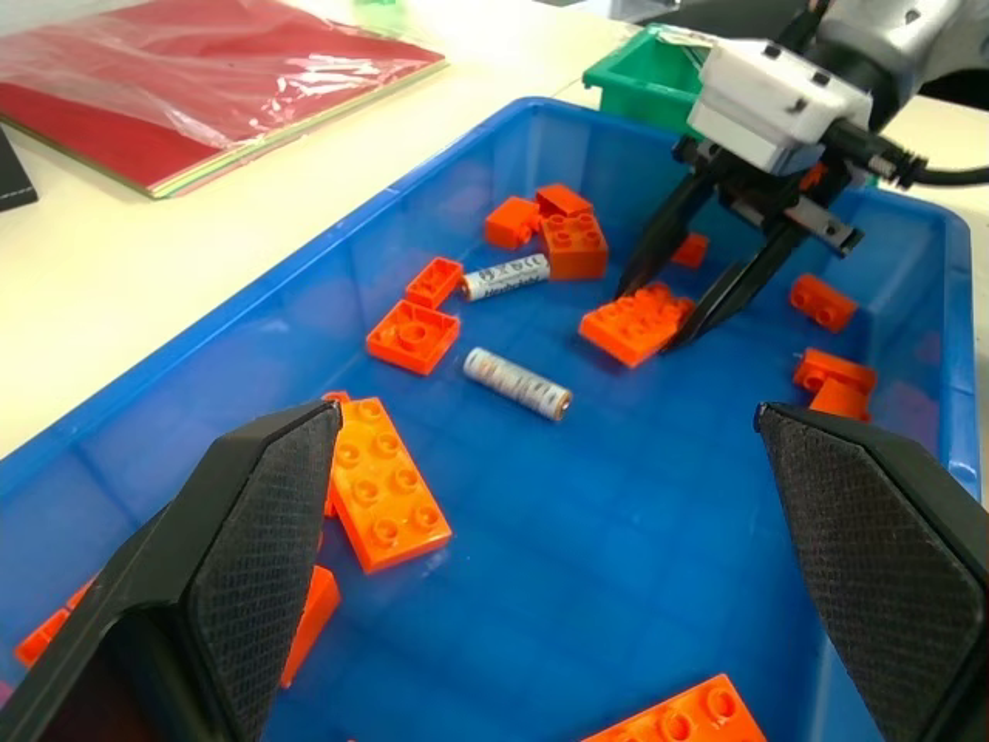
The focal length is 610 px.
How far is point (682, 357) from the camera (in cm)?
28.2
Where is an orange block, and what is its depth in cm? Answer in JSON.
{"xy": [390, 513], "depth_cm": 20.1}
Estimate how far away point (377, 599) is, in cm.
19.6
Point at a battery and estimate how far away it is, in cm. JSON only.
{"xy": [489, 370], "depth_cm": 25.6}
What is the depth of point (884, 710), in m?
0.07
